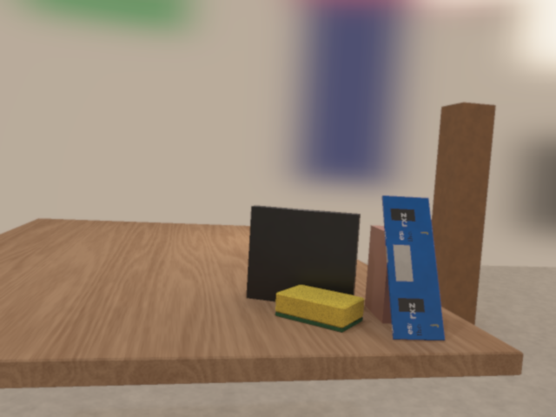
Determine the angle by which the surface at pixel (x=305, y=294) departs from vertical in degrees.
approx. 88°
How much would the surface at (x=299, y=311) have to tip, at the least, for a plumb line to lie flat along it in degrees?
approx. 1°
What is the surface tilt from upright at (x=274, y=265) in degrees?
approx. 0°
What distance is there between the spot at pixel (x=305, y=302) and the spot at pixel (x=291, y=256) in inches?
approx. 4.1 in
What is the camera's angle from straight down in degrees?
approx. 85°
